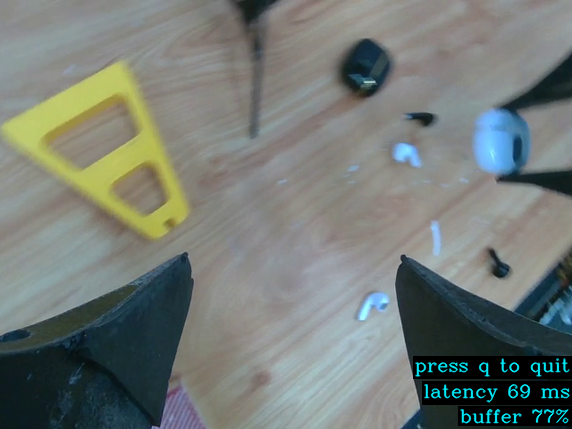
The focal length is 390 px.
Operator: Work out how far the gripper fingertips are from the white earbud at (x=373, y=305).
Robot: 8.3 in
